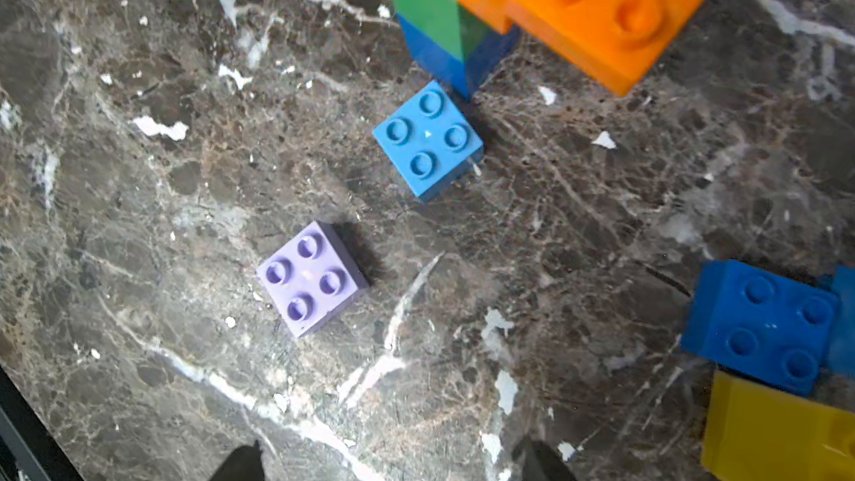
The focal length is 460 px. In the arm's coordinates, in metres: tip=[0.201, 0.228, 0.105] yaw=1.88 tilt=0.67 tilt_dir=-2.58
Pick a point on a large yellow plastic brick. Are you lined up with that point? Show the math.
Large yellow plastic brick: pixel (796, 451)
Going straight down, the gripper lands at: (432, 382)
Error right in the picture ≈ 0.110 m
Error up in the picture ≈ -0.009 m
Picture right, in the arm's axes = (cos(yaw), sin(yaw)) = (cos(1.88), sin(1.88)) = (-0.304, 0.953)
Picture up, in the arm's axes = (-sin(yaw), cos(yaw)) = (-0.953, -0.304)
Move = error right × picture right + error up × picture up = 0.110 × (-0.304, 0.953) + (-0.009) × (-0.953, -0.304) = (-0.025, 0.108) m
Target = tip + move = (0.201, 0.228) + (-0.025, 0.108) = (0.176, 0.336) m
Distance to move = √((-0.025)² + 0.108²) = 0.111 m
Lined up (within 0.02 m)? 0.111 ≥ 0.02, so no
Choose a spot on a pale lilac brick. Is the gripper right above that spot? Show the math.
Pale lilac brick: pixel (313, 281)
Going straight down, the gripper lands at: (432, 382)
Error right in the picture ≈ -0.044 m
Error up in the picture ≈ 0.037 m
Picture right, in the arm's axes = (cos(yaw), sin(yaw)) = (cos(1.88), sin(1.88)) = (-0.304, 0.953)
Picture up, in the arm's axes = (-sin(yaw), cos(yaw)) = (-0.953, -0.304)
Move = error right × picture right + error up × picture up = -0.044 × (-0.304, 0.953) + 0.037 × (-0.953, -0.304) = (-0.022, -0.053) m
Target = tip + move = (0.201, 0.228) + (-0.022, -0.053) = (0.179, 0.175) m
Distance to move = √((-0.022)² + (-0.053)²) = 0.057 m
Lined up (within 0.02 m)? 0.057 ≥ 0.02, so no
